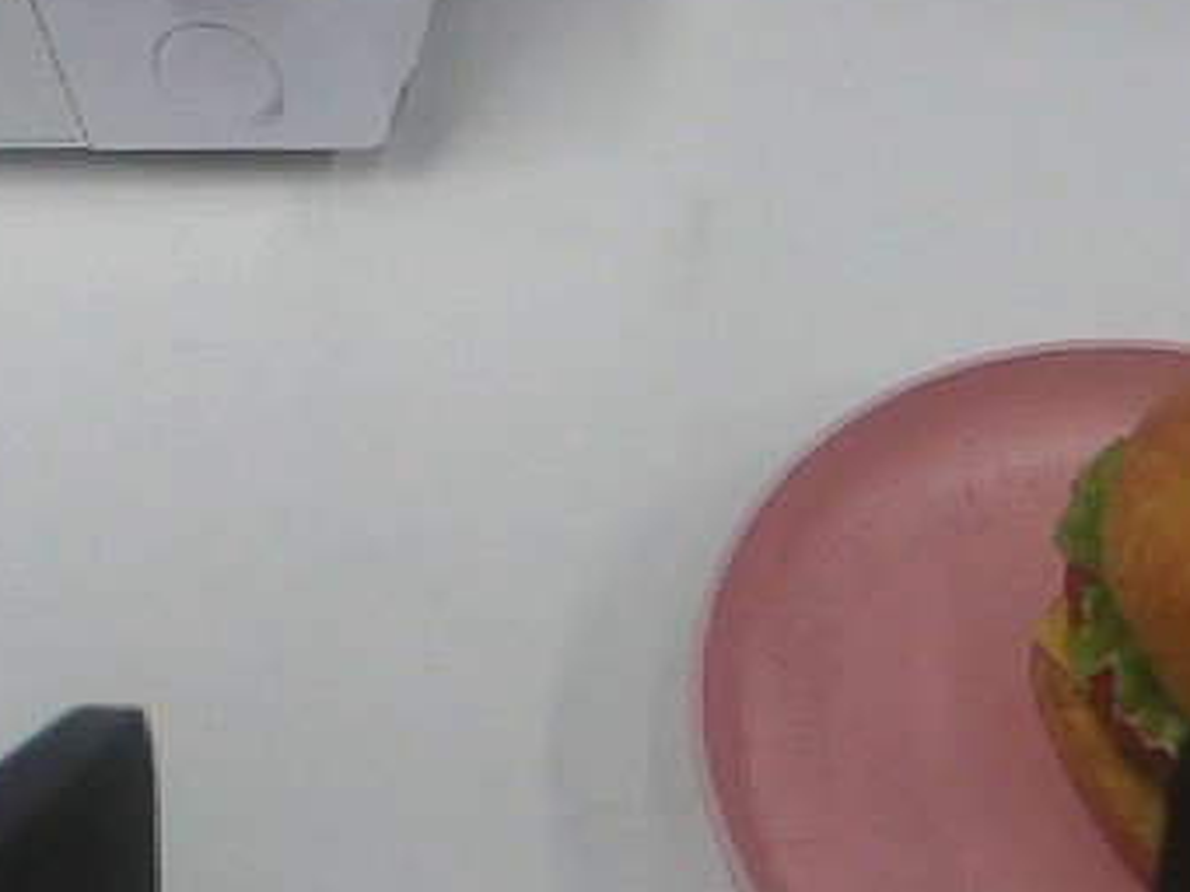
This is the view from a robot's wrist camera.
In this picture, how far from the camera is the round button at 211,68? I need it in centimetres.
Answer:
50.4 cm
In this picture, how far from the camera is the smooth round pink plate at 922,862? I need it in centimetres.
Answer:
36.9 cm
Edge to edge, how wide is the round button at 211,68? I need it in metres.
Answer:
0.035 m
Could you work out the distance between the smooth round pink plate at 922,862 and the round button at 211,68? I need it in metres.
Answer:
0.299 m
